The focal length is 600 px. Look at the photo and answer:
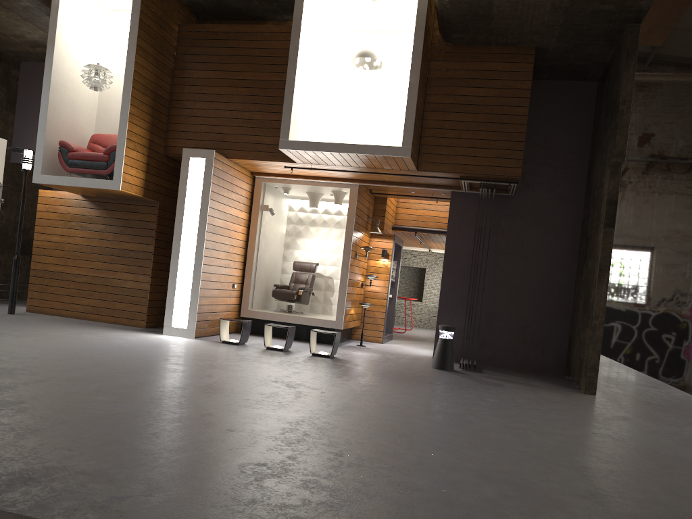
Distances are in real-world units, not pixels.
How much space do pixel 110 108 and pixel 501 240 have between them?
737 cm

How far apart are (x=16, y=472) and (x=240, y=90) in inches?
328

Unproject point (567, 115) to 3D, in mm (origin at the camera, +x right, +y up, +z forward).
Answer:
(3824, 3010, 10342)

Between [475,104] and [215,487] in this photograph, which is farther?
[475,104]

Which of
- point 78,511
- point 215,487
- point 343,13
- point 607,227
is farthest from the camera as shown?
point 343,13

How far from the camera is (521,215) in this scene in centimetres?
1048

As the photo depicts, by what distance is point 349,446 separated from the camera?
4.25 m

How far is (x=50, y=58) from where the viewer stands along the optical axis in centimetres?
964

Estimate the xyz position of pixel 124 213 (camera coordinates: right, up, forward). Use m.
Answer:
(-3.93, 1.35, 10.60)

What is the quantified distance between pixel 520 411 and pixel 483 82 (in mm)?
5350

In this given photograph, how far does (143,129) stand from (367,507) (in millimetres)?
8357

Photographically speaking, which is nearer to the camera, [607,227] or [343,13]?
[607,227]

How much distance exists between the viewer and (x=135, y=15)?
9.32 meters

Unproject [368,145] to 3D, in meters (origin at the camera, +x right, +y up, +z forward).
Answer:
(0.33, 2.09, 8.71)

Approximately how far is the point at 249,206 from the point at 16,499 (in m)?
9.05

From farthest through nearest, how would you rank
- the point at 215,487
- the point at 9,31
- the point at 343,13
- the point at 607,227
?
the point at 9,31 > the point at 343,13 > the point at 607,227 > the point at 215,487

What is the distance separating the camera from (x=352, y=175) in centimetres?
1047

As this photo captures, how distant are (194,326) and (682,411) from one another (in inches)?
282

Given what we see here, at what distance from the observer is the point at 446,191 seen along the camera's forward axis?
435 inches

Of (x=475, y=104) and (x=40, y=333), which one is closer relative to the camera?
(x=40, y=333)

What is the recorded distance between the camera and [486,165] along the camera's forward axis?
364 inches

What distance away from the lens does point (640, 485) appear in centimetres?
407

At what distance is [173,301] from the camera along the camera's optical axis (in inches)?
387
